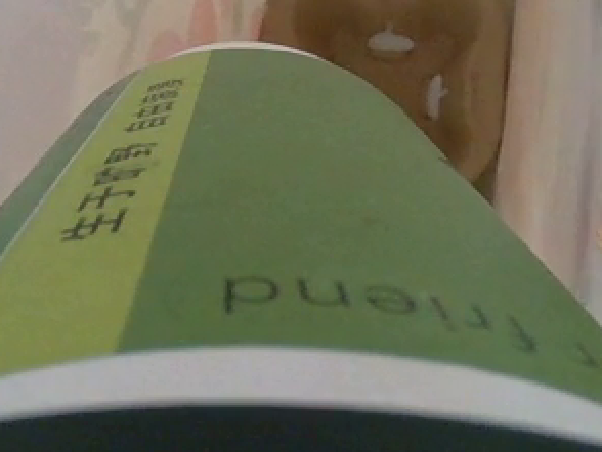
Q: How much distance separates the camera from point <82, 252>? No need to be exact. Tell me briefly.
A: Estimated at 7 centimeters.
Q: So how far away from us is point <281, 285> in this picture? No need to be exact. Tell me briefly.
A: That's 6 centimeters.
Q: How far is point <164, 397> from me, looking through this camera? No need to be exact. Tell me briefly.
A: Roughly 5 centimeters from the viewpoint.
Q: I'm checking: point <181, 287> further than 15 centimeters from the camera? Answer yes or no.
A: No.
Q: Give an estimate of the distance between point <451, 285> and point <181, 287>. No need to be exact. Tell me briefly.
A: Best guess: 2 centimeters.
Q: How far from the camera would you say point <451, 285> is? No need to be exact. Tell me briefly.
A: 7 centimeters.
